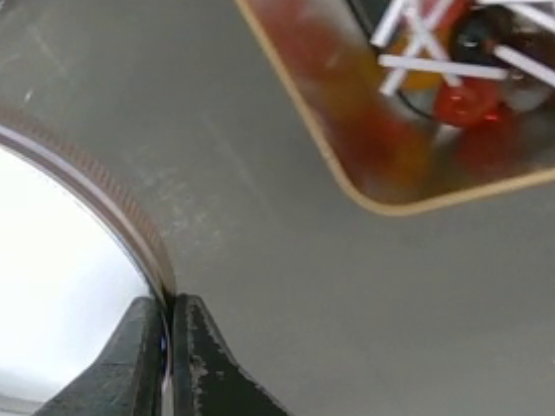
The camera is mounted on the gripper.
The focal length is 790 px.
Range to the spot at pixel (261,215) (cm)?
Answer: 25.6 cm.
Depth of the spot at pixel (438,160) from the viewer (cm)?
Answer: 18.9 cm.
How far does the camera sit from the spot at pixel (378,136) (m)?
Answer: 0.196 m.
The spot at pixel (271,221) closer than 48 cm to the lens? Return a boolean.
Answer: True
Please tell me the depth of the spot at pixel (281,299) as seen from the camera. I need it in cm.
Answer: 27.2 cm.
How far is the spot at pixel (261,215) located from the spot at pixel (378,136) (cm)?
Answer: 7.0 cm.
